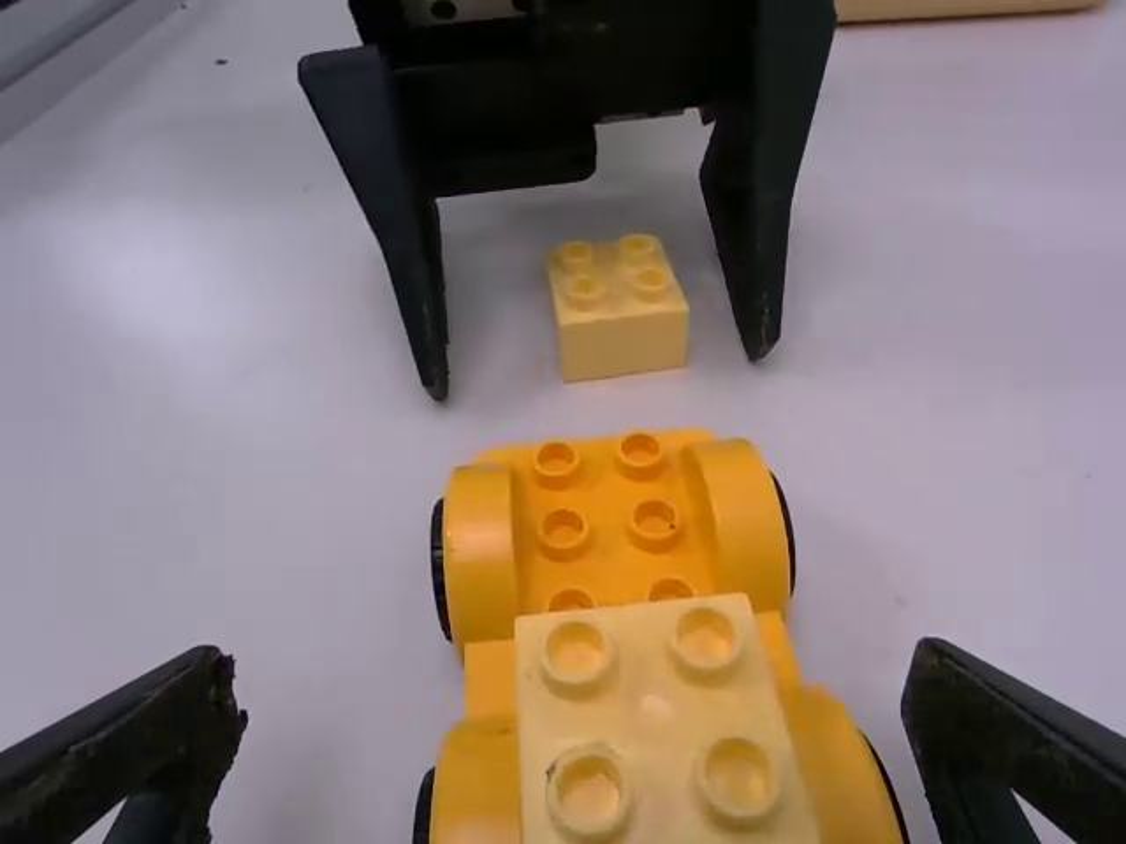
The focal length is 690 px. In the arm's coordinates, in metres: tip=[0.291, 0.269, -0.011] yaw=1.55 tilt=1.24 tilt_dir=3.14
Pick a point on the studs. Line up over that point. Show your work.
Studs: pixel (736, 772)
Spot straight below the gripper: (570, 682)
Error right in the image ≈ 0.019 m
Error up in the image ≈ -0.016 m
Image right, in the arm's axes = (cos(yaw), sin(yaw)) = (cos(1.55), sin(1.55)) = (0.021, 1.000)
Image up, in the arm's axes = (-sin(yaw), cos(yaw)) = (-1.000, 0.021)
Move = error right · image right + error up · image up = 0.019 · (0.021, 1.000) + (-0.016) · (-1.000, 0.021) = (0.016, 0.019) m
New position = tip + move = (0.291, 0.269) + (0.016, 0.019) = (0.307, 0.288) m
Length of the move = √(0.016² + 0.019²) = 0.025 m
Lined up before moving (within 0.02 m)? 0.025 ≥ 0.02, so no
